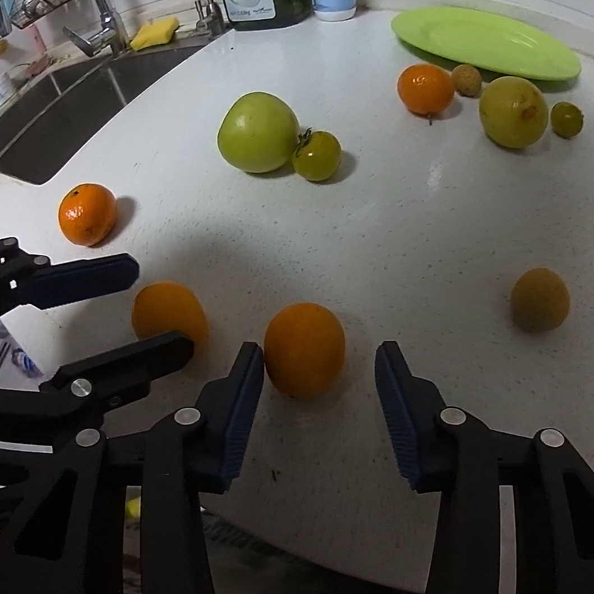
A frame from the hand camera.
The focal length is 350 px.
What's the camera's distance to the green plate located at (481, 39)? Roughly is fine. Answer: Around 32 cm.
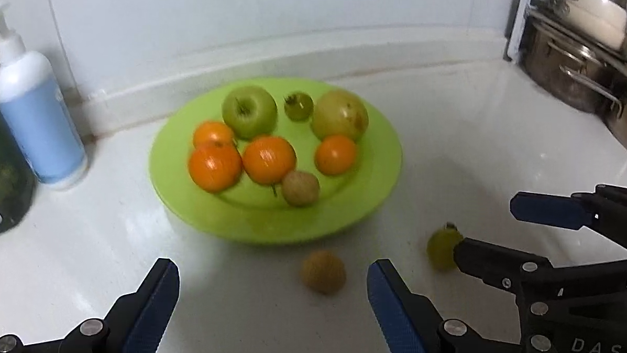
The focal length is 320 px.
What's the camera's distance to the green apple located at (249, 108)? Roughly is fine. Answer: Around 28 cm.
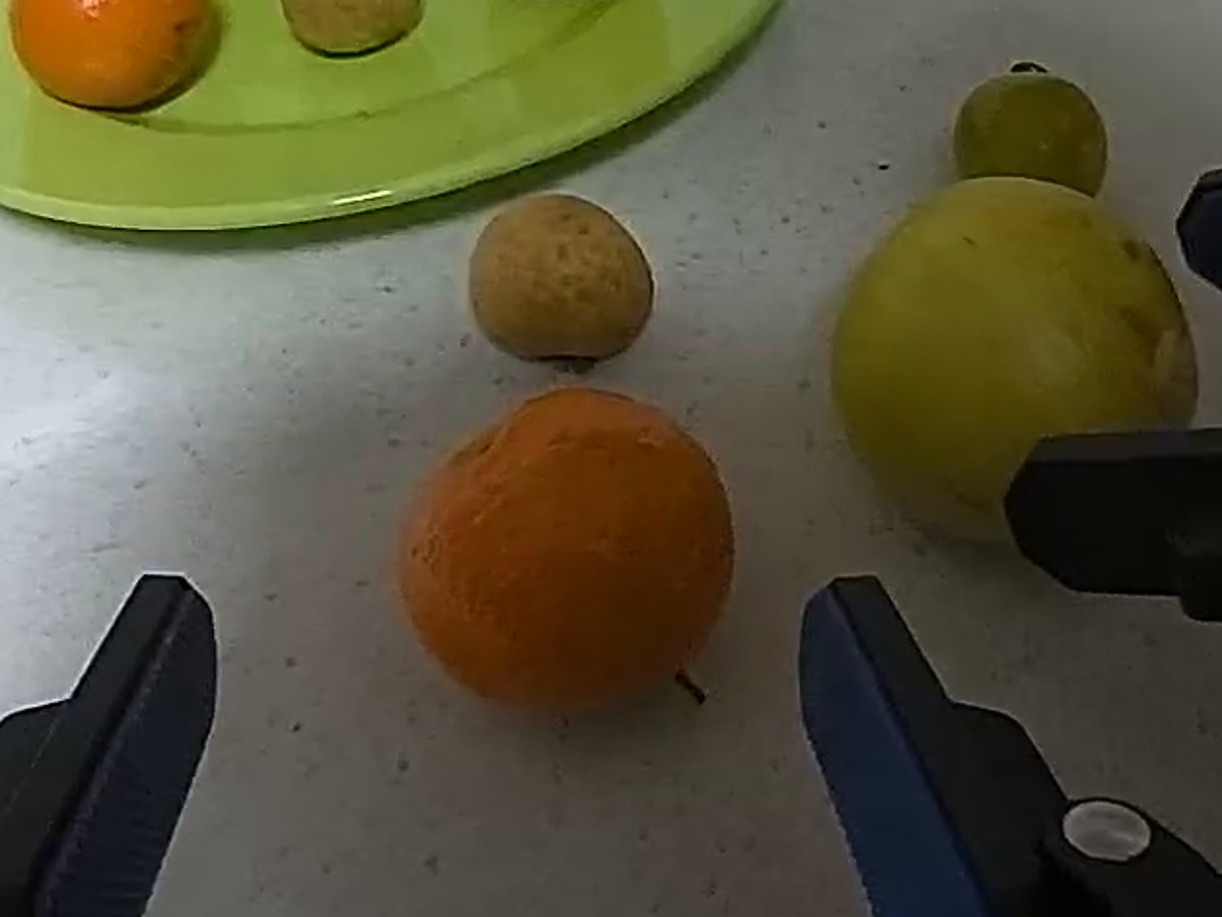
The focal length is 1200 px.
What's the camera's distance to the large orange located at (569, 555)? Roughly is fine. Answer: Around 13 cm.
